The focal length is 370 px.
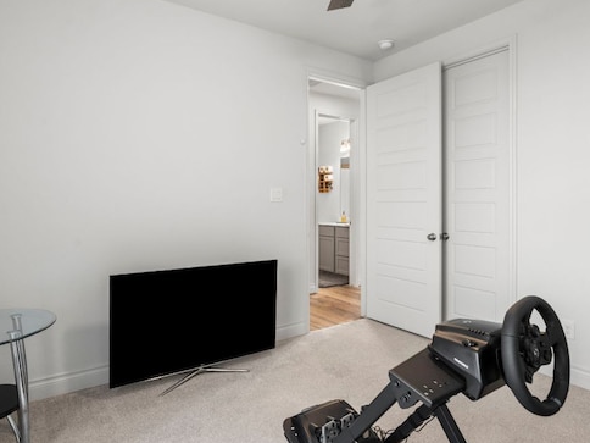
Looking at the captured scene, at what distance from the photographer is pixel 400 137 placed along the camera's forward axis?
363 cm

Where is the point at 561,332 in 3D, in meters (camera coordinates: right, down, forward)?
(0.75, 0.31, 1.16)

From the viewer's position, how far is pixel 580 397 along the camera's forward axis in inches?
100

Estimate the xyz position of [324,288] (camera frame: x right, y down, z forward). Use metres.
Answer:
(0.40, 0.93, 5.33)

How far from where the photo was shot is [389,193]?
3.77 metres

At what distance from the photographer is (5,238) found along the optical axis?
205cm

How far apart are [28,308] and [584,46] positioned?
3876 millimetres

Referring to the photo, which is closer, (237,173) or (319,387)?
(319,387)

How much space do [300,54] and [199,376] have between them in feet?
9.17

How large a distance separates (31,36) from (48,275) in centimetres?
146

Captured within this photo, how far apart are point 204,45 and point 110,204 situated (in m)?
1.40

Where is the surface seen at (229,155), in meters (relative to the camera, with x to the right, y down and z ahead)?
(-0.53, -0.53, 2.95)

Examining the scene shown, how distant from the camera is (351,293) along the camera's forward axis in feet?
16.7

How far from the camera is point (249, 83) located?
3.04 meters

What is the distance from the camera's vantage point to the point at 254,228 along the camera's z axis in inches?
123

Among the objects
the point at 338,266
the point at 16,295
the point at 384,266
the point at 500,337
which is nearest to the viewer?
the point at 500,337

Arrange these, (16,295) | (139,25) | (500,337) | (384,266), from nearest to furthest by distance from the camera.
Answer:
(500,337), (16,295), (139,25), (384,266)

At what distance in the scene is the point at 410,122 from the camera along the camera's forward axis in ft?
11.6

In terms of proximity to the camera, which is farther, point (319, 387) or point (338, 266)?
point (338, 266)

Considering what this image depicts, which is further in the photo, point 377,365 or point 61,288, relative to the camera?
point 377,365

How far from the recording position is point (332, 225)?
6.06 meters

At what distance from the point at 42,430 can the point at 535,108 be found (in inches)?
147

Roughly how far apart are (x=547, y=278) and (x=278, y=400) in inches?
81.1
